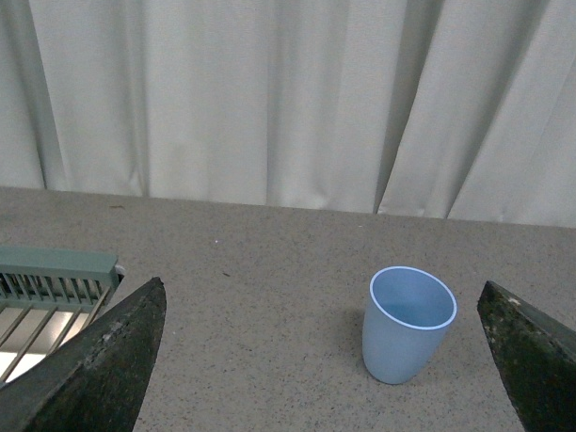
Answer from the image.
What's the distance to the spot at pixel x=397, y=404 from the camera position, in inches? I'd estimate 14.5 inches.
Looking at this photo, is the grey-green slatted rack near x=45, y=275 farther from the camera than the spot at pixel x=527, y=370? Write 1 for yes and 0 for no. 1
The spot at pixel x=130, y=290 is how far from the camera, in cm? Roughly 47.5 centimeters.
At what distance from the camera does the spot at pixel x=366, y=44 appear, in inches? Close to 20.1 inches.
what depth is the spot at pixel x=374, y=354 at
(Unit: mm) I'd say 366 millimeters.
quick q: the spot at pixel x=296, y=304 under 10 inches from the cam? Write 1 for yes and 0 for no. 0
